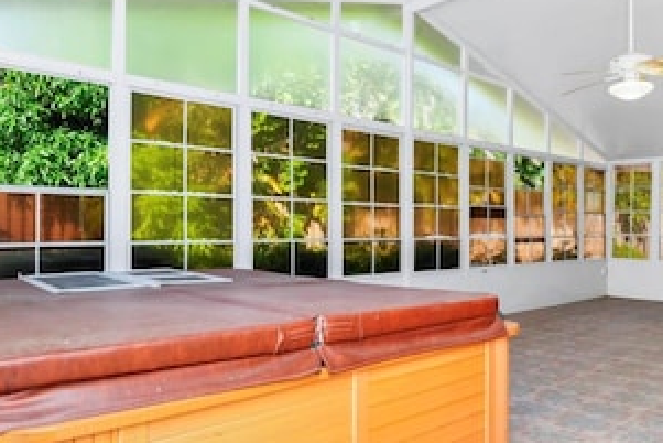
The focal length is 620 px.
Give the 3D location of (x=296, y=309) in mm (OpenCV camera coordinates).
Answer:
(-129, 339, 2371)

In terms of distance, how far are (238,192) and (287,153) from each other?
0.71m

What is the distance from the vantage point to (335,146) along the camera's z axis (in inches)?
257

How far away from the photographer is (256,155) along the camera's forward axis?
5.81 meters

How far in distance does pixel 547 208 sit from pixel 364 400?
7.87 m

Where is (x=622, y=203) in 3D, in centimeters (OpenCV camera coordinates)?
(520, -31, 1072)

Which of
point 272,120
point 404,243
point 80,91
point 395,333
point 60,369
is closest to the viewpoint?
point 60,369

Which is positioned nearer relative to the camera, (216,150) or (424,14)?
(216,150)

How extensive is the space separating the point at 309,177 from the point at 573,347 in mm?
3260

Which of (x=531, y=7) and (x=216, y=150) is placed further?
(x=531, y=7)

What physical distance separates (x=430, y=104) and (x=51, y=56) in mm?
4469

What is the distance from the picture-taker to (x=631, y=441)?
358cm

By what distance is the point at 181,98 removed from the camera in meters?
5.31

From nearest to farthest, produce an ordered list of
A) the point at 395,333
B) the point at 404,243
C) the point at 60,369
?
the point at 60,369 → the point at 395,333 → the point at 404,243

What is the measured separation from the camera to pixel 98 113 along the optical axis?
4.87m

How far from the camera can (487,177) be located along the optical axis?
8.36 metres

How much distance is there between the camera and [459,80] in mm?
8036

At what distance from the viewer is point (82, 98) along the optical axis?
15.7 ft

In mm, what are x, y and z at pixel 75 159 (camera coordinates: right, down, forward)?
(-1901, -460, 4739)

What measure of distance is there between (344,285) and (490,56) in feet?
18.4

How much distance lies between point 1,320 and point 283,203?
3.90 metres

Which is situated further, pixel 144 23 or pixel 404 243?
pixel 404 243

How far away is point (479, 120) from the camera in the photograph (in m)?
8.30
